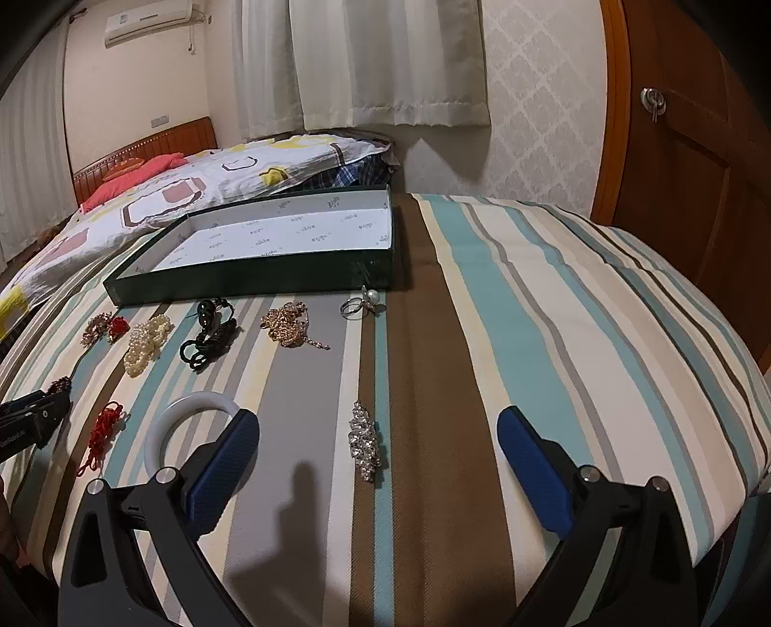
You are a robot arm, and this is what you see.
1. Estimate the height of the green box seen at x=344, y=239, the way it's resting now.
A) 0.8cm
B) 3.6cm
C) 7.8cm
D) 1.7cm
B) 3.6cm
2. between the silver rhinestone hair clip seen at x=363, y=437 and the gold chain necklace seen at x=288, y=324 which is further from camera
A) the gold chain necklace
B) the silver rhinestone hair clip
A) the gold chain necklace
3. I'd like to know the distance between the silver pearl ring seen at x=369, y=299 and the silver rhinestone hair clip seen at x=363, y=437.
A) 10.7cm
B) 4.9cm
A) 10.7cm
